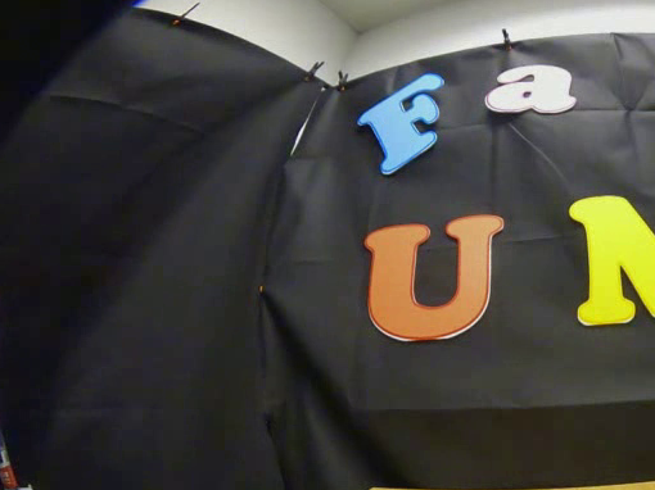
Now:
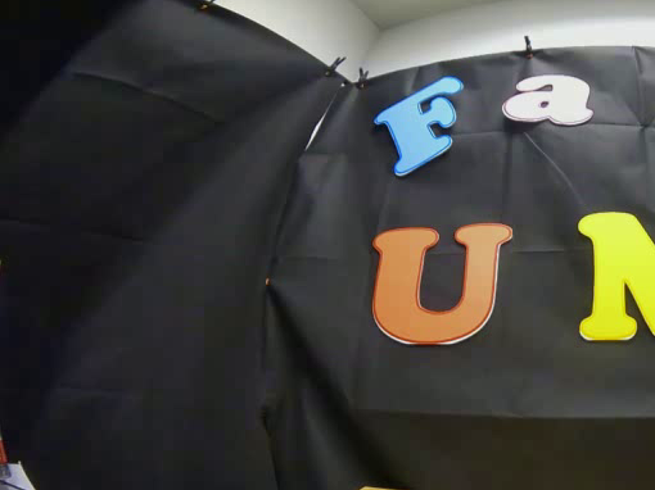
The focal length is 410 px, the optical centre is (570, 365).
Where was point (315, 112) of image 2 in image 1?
[297, 117]
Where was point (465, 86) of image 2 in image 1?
[446, 82]
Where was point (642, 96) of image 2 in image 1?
[625, 81]
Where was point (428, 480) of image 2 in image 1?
[435, 477]
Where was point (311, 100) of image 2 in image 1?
[292, 106]
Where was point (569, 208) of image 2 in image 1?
[559, 195]
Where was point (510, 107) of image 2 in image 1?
[492, 99]
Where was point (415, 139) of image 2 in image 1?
[399, 137]
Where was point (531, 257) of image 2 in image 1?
[524, 246]
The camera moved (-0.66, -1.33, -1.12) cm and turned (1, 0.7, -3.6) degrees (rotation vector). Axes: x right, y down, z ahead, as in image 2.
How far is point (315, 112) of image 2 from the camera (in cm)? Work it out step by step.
Match in image 1: (297, 117)
Lens distortion: too large to triangulate
Depth by eye ≈ 72.8 cm
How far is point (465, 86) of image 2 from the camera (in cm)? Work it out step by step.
Match in image 1: (446, 82)
Lens distortion: too large to triangulate
Depth by eye ≈ 79.6 cm
